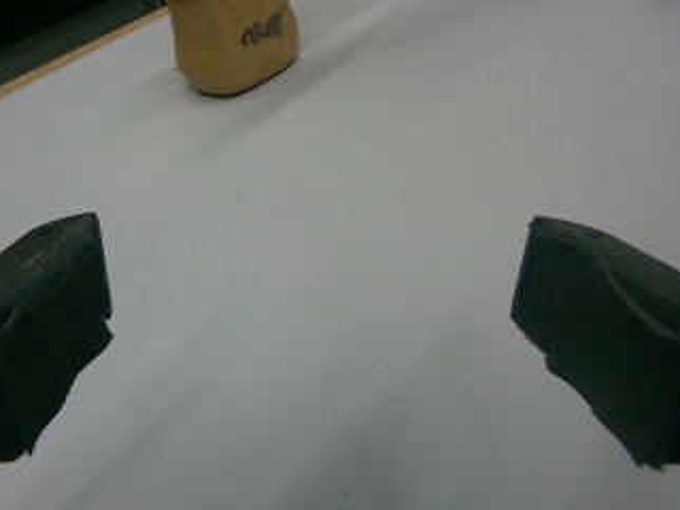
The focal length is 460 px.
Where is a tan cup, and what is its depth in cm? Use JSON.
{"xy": [236, 35], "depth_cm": 27.4}
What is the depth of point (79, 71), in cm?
39.8
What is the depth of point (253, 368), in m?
0.155
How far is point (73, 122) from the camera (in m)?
0.323
